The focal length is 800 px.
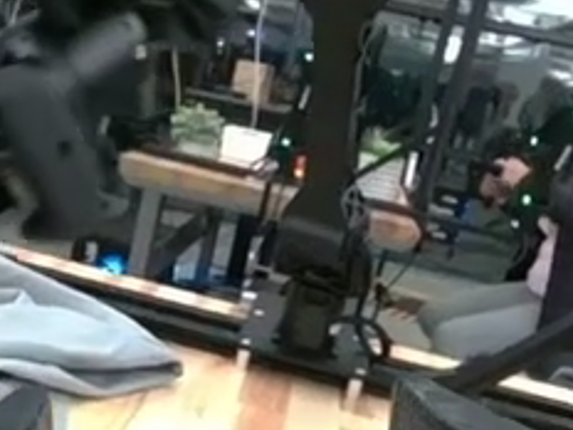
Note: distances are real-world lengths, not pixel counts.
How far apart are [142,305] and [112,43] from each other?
1.686 ft

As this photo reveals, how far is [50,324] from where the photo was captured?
62.5 centimetres

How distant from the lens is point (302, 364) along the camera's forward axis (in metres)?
0.767

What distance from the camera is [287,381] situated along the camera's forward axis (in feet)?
2.468

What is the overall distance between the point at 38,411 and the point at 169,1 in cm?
32.0

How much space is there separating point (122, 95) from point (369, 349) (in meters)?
0.507

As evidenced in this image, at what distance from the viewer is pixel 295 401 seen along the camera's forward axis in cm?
70.9

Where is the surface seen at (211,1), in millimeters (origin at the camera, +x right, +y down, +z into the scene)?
(-38, -102, 391)

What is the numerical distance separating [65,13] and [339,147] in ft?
1.273

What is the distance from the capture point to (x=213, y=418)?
62.7 centimetres

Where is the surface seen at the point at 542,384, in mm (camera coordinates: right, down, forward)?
(260, 178, 879)

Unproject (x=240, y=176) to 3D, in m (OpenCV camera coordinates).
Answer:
(-0.131, -0.101, 2.169)

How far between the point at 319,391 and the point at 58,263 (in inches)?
13.91

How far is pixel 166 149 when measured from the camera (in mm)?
2330

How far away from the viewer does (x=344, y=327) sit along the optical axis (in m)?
0.800

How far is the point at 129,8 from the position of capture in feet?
1.211

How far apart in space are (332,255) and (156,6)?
404mm

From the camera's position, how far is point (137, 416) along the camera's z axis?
594 millimetres
